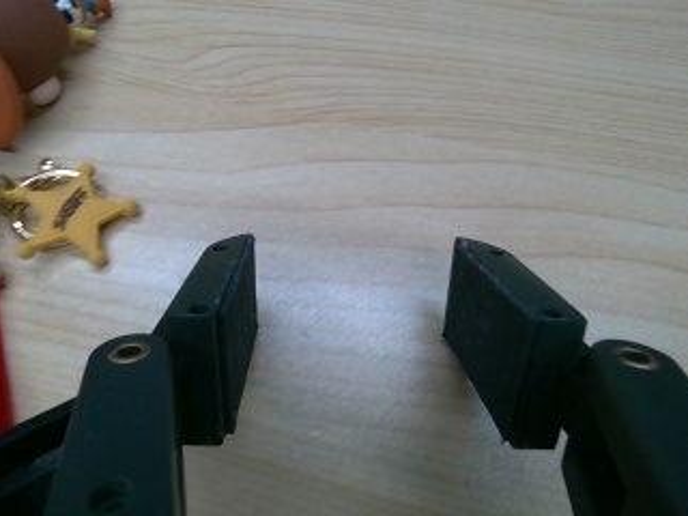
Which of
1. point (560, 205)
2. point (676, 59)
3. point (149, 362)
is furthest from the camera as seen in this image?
point (676, 59)

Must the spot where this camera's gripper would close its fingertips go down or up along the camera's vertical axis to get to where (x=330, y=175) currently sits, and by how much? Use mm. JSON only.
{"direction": "up", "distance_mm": 30}

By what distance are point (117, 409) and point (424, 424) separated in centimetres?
6.8

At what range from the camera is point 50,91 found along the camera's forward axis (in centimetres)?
13.5

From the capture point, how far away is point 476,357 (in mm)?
85

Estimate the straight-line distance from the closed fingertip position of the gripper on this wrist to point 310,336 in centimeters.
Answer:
1.6

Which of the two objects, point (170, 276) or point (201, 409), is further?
point (170, 276)

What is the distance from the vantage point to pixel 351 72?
15.3 centimetres

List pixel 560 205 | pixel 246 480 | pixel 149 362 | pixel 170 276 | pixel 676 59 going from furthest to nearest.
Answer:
pixel 676 59 → pixel 560 205 → pixel 170 276 → pixel 246 480 → pixel 149 362

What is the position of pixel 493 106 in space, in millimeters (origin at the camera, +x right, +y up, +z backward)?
(47, 48, -150)

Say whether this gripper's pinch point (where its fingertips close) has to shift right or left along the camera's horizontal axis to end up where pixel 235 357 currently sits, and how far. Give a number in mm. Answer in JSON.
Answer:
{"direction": "left", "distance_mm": 19}

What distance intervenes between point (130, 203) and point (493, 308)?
0.092 metres

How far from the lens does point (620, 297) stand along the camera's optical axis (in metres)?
0.120

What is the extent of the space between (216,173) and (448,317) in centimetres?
7.3

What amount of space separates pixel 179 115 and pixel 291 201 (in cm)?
4.7

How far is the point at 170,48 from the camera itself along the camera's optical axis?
154mm

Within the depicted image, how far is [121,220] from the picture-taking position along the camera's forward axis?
119 mm

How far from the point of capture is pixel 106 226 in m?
0.118

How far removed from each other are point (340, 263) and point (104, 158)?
0.075 m

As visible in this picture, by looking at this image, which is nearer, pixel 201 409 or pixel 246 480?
pixel 201 409

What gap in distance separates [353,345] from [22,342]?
0.249 ft

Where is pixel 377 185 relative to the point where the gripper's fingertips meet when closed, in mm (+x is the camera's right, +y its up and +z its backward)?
(7, 27, -19)

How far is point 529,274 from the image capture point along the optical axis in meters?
0.081

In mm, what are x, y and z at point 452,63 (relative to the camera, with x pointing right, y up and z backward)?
(36, 65, -159)

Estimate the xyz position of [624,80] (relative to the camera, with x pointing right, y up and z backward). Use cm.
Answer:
(9.4, 5.9, -16.1)

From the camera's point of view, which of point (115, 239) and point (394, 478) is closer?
point (394, 478)

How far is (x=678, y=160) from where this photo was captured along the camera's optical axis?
0.477 ft
